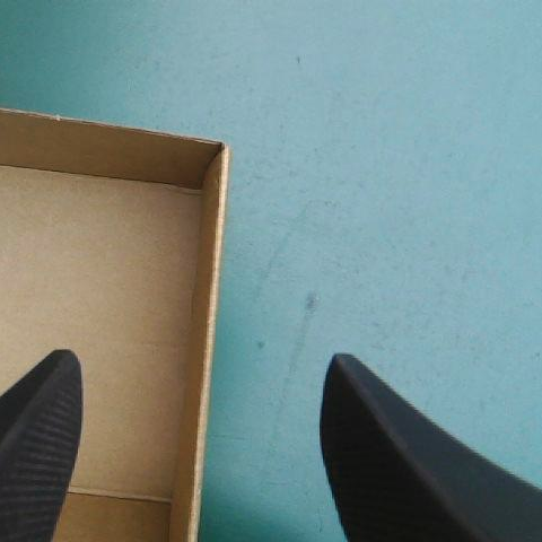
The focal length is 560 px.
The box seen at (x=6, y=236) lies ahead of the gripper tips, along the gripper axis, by 192 mm.
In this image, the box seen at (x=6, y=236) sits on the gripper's left.
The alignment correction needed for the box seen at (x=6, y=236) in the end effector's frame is 108 mm to the left and 33 mm down.
